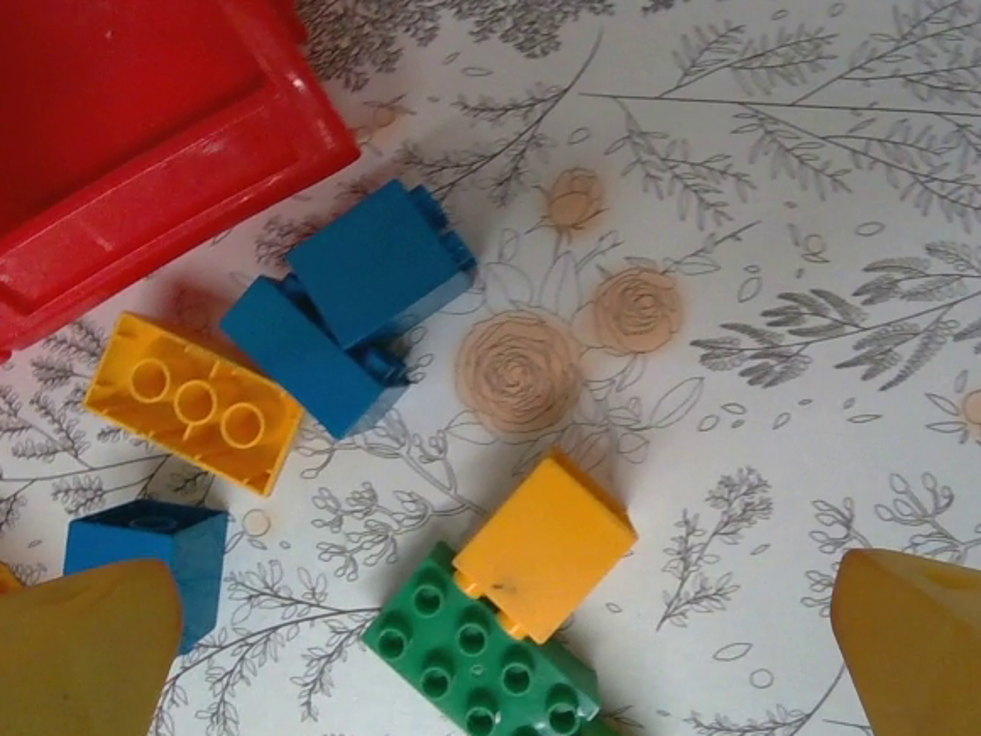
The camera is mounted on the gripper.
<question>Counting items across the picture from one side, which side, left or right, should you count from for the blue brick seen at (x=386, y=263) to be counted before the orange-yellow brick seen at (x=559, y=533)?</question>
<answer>left</answer>
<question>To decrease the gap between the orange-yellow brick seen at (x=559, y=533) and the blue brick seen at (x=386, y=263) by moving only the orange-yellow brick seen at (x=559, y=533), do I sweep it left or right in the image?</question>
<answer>left</answer>
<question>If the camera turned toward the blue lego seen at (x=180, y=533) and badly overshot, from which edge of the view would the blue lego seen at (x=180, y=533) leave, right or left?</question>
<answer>right</answer>
